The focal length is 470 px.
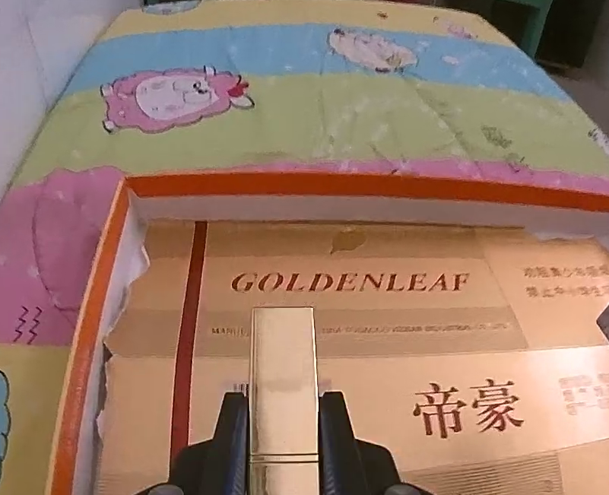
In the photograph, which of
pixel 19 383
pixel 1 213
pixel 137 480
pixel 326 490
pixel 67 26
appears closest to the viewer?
pixel 326 490

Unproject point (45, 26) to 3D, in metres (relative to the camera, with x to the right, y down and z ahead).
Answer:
(-0.222, -0.198, 0.330)

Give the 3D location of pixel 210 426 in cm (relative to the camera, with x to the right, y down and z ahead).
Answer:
(-3.4, 6.5, 15.9)

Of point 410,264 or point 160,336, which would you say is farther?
point 410,264

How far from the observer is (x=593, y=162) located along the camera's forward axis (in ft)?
1.10

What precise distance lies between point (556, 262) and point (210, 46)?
356 millimetres

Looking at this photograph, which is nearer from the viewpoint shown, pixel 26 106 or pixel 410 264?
pixel 410 264

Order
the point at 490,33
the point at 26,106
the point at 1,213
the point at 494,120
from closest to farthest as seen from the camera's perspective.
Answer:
the point at 1,213, the point at 26,106, the point at 494,120, the point at 490,33

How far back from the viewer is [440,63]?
42.7 cm

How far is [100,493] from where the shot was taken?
0.457 feet

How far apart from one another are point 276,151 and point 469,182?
0.402ft

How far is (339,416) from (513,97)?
389 mm

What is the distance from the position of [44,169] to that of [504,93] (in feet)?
1.29

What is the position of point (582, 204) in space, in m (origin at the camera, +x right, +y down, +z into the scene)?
(0.167, -0.029, 0.245)

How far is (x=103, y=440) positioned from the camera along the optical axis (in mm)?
153

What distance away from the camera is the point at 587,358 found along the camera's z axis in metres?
0.19

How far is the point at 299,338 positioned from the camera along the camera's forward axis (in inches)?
5.04

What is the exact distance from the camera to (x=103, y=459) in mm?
148

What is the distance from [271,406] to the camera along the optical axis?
11.5 cm

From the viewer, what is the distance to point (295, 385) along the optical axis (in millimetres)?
118

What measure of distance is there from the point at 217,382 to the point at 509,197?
0.595 feet

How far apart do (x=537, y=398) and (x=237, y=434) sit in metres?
0.14

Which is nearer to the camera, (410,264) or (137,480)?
(137,480)
